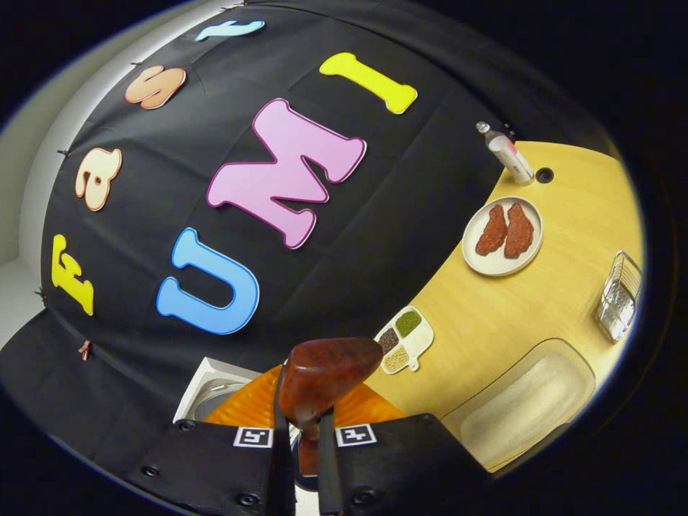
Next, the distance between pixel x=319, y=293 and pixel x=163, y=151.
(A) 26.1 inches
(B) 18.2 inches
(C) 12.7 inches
(A) 26.1 inches
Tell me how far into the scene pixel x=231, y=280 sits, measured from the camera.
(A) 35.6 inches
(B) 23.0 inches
(B) 23.0 inches
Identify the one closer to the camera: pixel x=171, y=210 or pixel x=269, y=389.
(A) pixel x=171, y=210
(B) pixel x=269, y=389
(B) pixel x=269, y=389
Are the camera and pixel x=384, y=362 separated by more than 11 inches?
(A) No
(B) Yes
(B) Yes
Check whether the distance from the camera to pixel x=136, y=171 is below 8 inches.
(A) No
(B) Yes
(A) No
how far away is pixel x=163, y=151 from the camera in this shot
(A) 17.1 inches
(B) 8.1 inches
(A) 17.1 inches
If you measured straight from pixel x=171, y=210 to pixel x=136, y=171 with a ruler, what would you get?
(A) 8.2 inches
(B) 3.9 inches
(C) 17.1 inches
(A) 8.2 inches
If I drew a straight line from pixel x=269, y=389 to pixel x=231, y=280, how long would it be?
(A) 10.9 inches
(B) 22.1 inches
(B) 22.1 inches
